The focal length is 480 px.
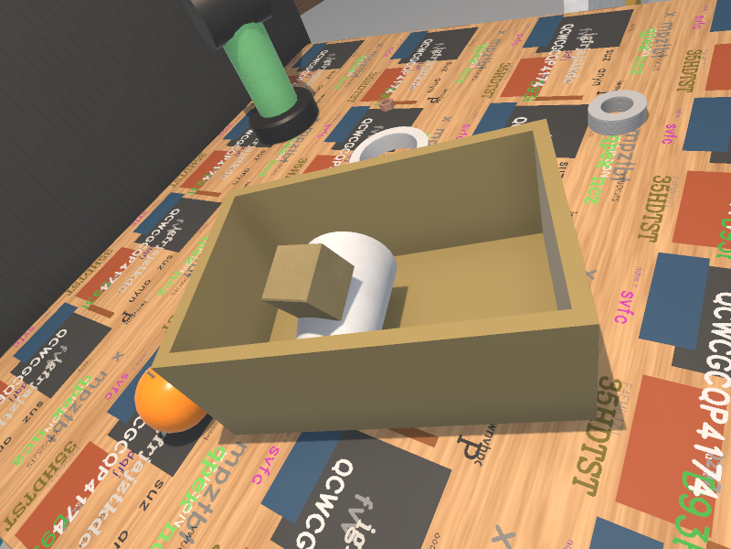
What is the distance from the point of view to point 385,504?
352mm

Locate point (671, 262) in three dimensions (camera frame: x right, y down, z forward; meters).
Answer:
(0.256, -0.010, 0.402)

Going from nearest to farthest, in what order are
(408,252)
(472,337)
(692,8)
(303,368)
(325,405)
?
(472,337)
(303,368)
(325,405)
(408,252)
(692,8)

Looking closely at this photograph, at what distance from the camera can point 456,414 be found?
35.8 cm

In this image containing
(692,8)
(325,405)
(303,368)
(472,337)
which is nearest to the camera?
(472,337)

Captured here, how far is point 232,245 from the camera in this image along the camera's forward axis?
45.3 cm

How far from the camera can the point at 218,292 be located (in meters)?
0.422

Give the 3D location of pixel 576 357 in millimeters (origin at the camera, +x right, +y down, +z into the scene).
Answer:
(124, 49, 284)

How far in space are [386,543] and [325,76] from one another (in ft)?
2.532

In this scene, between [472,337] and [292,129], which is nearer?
[472,337]

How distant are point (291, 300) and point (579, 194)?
0.318 meters

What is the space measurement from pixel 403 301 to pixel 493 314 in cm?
8.8

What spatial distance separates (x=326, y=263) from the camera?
0.357 metres

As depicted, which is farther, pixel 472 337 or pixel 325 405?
pixel 325 405

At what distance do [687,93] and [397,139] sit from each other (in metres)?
0.330

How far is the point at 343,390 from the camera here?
13.64 inches

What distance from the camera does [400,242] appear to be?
1.622 feet

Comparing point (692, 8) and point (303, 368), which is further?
point (692, 8)

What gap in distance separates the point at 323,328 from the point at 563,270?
0.179 metres

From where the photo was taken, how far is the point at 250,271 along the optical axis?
1.563ft

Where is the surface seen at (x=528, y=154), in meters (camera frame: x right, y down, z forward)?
(0.136, -0.100, 0.400)

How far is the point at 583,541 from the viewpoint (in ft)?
0.979

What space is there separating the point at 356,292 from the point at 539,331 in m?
0.163
